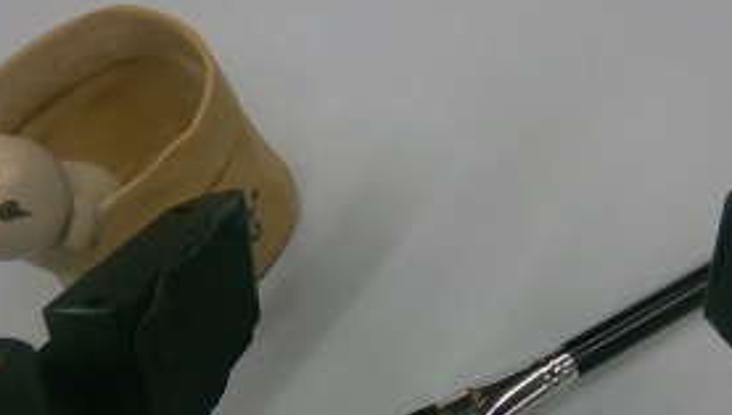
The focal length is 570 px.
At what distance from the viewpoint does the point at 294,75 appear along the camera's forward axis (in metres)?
0.261

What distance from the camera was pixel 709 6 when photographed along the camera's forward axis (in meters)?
0.236

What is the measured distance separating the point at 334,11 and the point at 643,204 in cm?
16.4

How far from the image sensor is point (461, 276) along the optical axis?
201 mm

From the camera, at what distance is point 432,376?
0.186 metres

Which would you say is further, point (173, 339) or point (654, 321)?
point (654, 321)

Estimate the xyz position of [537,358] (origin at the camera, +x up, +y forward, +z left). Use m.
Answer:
(-0.049, 0.180, -0.056)

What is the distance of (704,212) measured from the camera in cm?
19.2

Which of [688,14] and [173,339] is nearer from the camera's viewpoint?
[173,339]

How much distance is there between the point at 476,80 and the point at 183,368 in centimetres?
19.2

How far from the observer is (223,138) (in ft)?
0.554

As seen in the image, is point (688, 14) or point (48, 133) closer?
point (48, 133)

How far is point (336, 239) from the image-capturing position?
8.58 inches

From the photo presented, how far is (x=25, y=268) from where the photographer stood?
24.0 cm

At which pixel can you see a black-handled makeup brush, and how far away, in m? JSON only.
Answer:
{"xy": [545, 371], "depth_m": 0.172}

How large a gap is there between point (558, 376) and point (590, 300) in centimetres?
3.1

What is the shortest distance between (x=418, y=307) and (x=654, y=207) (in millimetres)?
93

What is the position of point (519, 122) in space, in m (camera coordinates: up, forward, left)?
(0.034, 0.226, -0.062)
